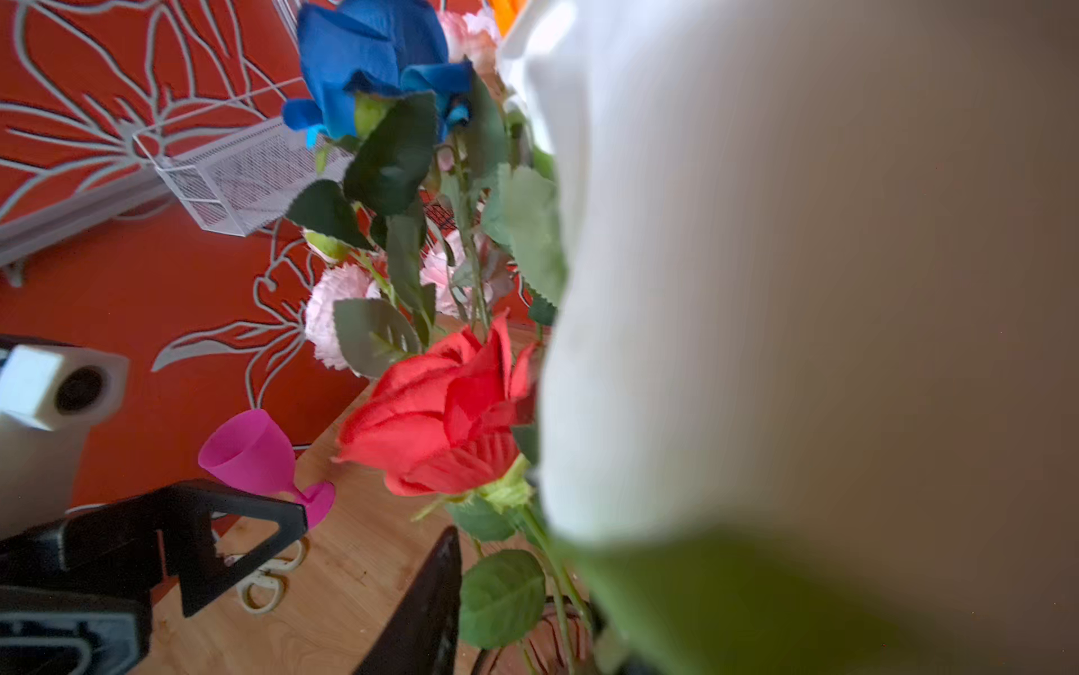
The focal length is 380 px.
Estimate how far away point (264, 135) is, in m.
0.460
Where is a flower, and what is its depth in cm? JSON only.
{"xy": [429, 430], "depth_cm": 11.9}
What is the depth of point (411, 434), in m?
0.120
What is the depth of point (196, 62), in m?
0.519
